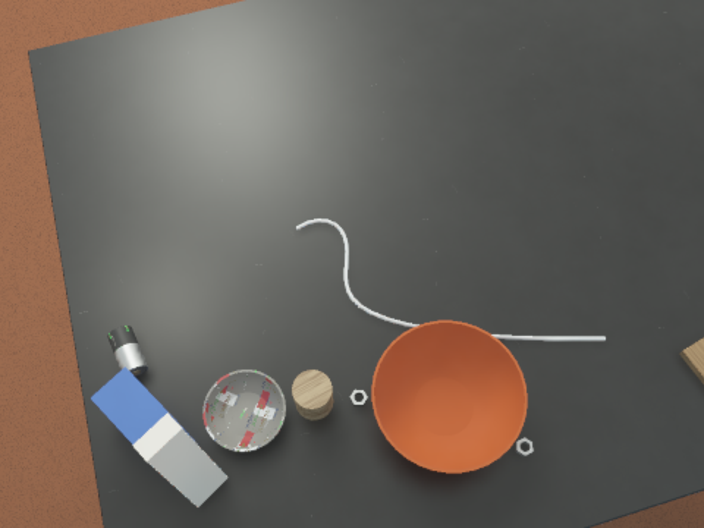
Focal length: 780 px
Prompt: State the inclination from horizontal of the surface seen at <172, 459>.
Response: 71 degrees

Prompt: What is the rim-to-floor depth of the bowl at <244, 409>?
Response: 1.0 in

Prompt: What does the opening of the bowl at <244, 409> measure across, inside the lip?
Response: 3.8 in

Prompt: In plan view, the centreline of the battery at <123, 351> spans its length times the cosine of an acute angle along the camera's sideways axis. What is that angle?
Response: 63 degrees

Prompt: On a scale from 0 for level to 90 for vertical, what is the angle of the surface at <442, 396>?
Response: 0 degrees

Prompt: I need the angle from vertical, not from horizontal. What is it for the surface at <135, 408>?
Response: 90 degrees

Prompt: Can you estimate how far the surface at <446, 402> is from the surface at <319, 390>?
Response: 6.7 in

